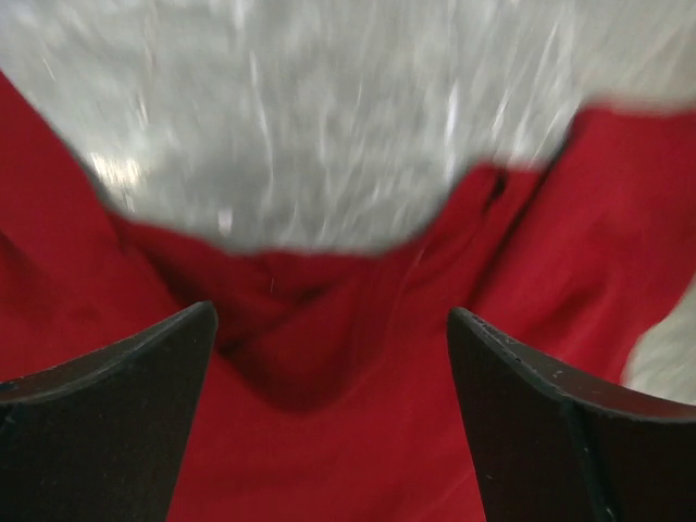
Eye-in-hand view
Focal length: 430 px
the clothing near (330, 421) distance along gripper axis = 1.8 centimetres
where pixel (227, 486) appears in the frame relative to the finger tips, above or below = below
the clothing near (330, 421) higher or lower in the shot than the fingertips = lower
